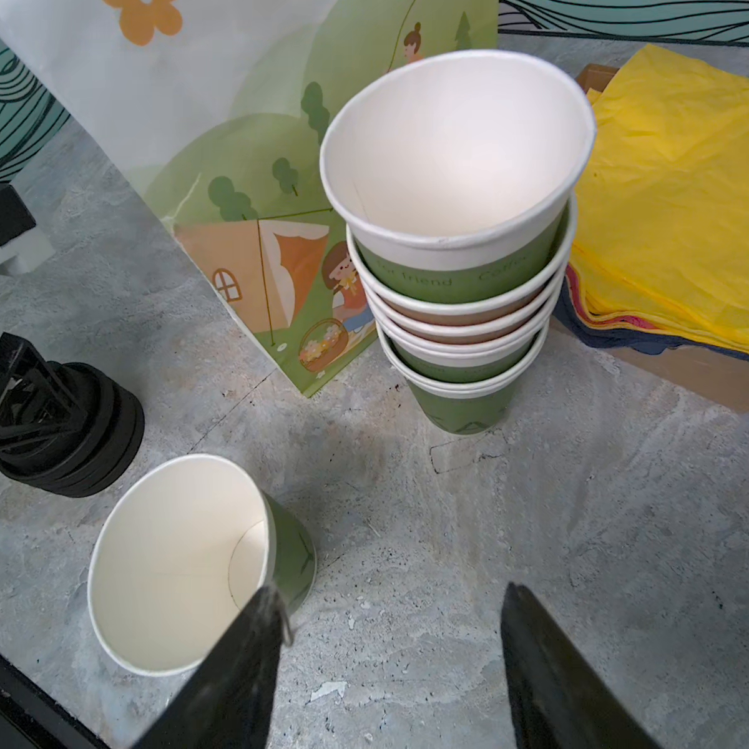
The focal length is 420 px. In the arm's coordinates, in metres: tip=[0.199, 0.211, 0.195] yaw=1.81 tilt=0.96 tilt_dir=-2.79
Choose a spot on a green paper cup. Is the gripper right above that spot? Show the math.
Green paper cup: at (199, 539)
Going straight down, the gripper lands at: (437, 610)
Offset right in the picture: about -0.144 m
Offset up in the picture: about 0.036 m
Picture right, in the arm's axes = (cos(yaw), sin(yaw)) = (cos(1.81), sin(1.81)) = (-0.237, 0.972)
Picture up, in the arm's axes = (-sin(yaw), cos(yaw)) = (-0.972, -0.237)
Move = offset right * picture right + offset up * picture up = -0.144 * (-0.237, 0.972) + 0.036 * (-0.972, -0.237) = (-0.001, -0.148) m
Target = tip + move = (0.199, 0.211) + (-0.001, -0.148) = (0.198, 0.063) m
Distance to move = sqrt((-0.001)^2 + (-0.148)^2) = 0.148 m
Lined up (within 0.02 m)? 0.148 >= 0.02, so no
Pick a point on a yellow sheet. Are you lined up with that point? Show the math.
Yellow sheet: at (740, 175)
Going straight down, the gripper lands at: (437, 610)
Offset right in the picture: about 0.235 m
Offset up in the picture: about 0.259 m
Picture right, in the arm's axes = (cos(yaw), sin(yaw)) = (cos(1.81), sin(1.81)) = (-0.237, 0.972)
Picture up, in the arm's axes = (-sin(yaw), cos(yaw)) = (-0.972, -0.237)
Move = offset right * picture right + offset up * picture up = 0.235 * (-0.237, 0.972) + 0.259 * (-0.972, -0.237) = (-0.307, 0.167) m
Target = tip + move = (0.199, 0.211) + (-0.307, 0.167) = (-0.108, 0.378) m
Distance to move = sqrt((-0.307)^2 + 0.167^2) = 0.349 m
Lined up (within 0.02 m)? 0.349 >= 0.02, so no
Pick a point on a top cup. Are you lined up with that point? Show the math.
Top cup: at (457, 149)
Going straight down, the gripper lands at: (437, 610)
Offset right in the picture: about 0.028 m
Offset up in the picture: about 0.157 m
Picture right, in the arm's axes = (cos(yaw), sin(yaw)) = (cos(1.81), sin(1.81)) = (-0.237, 0.972)
Picture up, in the arm's axes = (-sin(yaw), cos(yaw)) = (-0.972, -0.237)
Move = offset right * picture right + offset up * picture up = 0.028 * (-0.237, 0.972) + 0.157 * (-0.972, -0.237) = (-0.159, -0.010) m
Target = tip + move = (0.199, 0.211) + (-0.159, -0.010) = (0.040, 0.201) m
Distance to move = sqrt((-0.159)^2 + (-0.010)^2) = 0.159 m
Lined up (within 0.02 m)? 0.159 >= 0.02, so no
